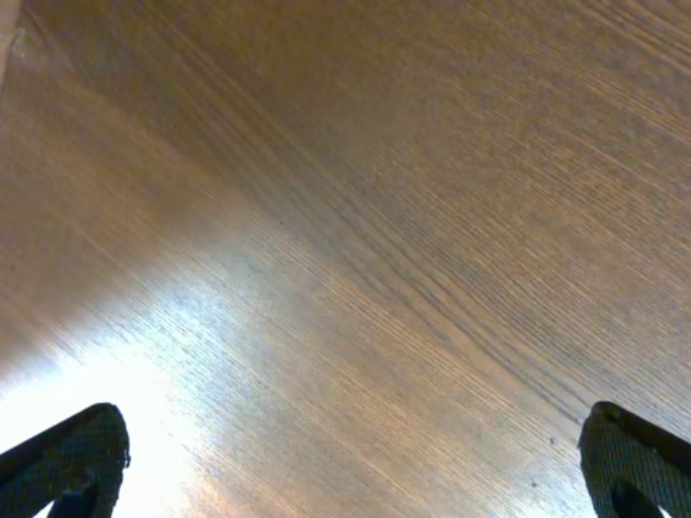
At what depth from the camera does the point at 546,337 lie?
9.50 inches

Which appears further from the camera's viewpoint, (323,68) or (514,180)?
(323,68)

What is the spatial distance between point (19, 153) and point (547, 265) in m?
0.37

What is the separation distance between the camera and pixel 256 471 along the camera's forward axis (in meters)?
0.34

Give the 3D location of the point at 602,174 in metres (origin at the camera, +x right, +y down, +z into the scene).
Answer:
(0.121, -0.040, 0.216)

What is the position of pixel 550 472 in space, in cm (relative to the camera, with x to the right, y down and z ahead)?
(11.5, 12.0, 25.7)

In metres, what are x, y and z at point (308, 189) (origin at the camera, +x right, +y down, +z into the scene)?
(-0.021, -0.040, 0.271)

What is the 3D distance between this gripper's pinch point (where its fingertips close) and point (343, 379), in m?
0.20

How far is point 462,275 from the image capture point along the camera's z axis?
250 millimetres

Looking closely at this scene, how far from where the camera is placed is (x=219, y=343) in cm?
32.0

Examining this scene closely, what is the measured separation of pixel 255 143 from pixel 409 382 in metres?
0.17

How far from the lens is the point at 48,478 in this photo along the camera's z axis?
73mm

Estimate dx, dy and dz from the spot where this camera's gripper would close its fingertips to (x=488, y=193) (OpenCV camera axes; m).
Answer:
(0.071, -0.067, 0.141)

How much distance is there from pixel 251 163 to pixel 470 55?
0.14 metres

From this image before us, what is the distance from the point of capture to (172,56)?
28.5cm

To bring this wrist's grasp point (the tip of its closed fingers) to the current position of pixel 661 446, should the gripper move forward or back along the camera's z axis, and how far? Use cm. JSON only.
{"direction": "back", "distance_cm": 2.4}

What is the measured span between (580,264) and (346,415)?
16.6 centimetres

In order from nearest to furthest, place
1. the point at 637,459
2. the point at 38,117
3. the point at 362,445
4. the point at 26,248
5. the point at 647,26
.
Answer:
the point at 637,459 < the point at 647,26 < the point at 362,445 < the point at 38,117 < the point at 26,248

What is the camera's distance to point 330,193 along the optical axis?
267mm

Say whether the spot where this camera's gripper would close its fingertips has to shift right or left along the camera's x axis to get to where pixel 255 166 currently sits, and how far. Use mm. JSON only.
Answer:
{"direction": "left", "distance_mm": 55}

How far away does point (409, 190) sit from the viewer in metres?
0.25

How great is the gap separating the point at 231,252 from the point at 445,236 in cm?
13.7

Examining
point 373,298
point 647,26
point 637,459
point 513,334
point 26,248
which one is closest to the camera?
point 637,459

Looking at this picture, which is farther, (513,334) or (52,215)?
(52,215)

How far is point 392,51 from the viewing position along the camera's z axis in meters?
0.24

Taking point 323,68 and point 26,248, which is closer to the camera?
point 323,68

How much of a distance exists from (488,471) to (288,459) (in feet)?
0.44
